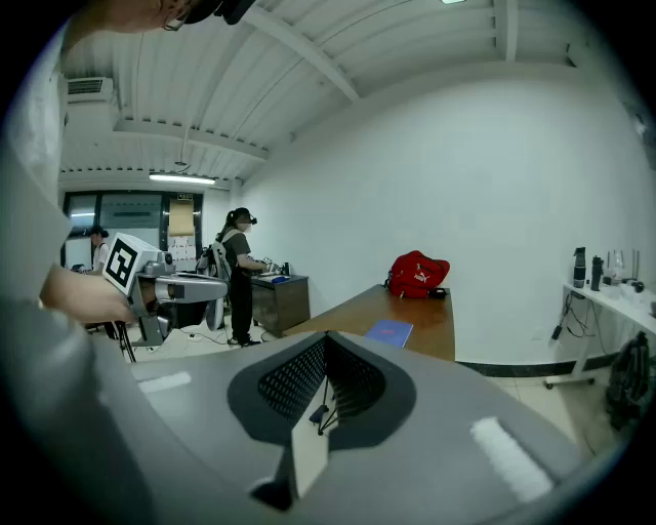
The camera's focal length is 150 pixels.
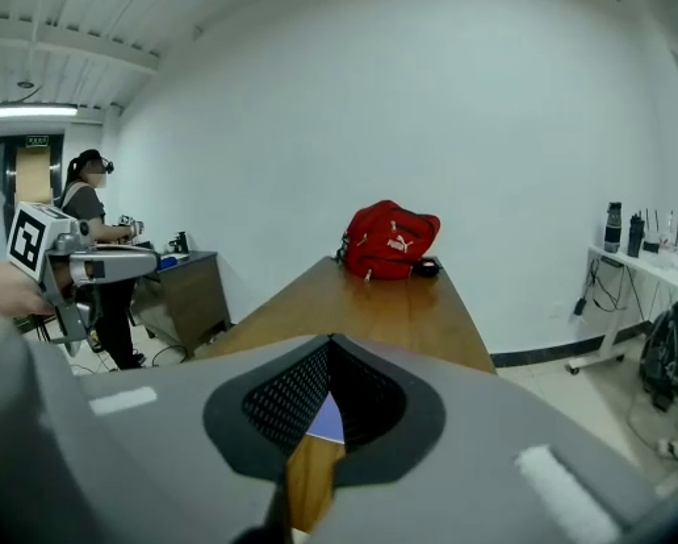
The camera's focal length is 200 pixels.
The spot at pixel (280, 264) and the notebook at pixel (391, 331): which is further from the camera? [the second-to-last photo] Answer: the spot at pixel (280, 264)
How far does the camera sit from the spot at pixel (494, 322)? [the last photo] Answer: 0.95 m
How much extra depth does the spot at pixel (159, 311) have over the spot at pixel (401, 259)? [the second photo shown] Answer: 0.44 m
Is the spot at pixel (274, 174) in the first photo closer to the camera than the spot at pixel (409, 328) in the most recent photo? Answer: no
